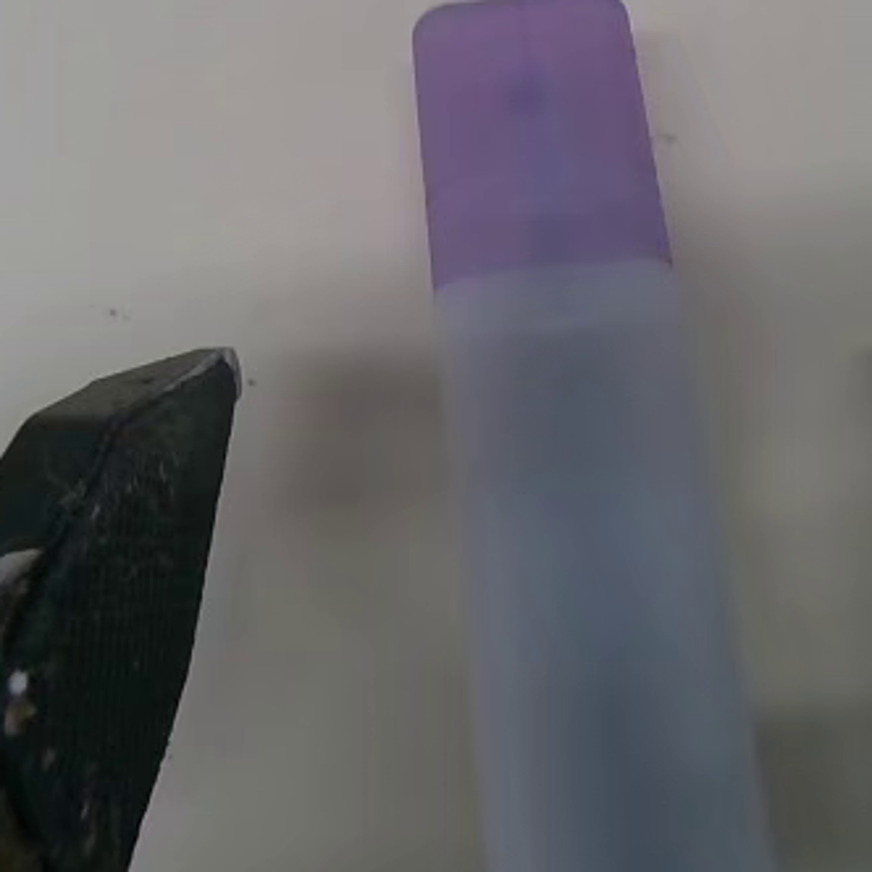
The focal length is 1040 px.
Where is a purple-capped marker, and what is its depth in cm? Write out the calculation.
Location: (573, 445)
Endpoints: (454, 472), (705, 449)
Size in pixels = sqrt((705 - 454)^2 + (472 - 449)^2) = 252 px
True size ≈ 2.7 cm
Depth = focal length * true size / size in pixels = 1040 * 2.7 / 252 = 11.1 cm
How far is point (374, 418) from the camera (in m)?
0.123
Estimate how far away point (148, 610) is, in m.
0.077
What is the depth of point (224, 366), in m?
0.100
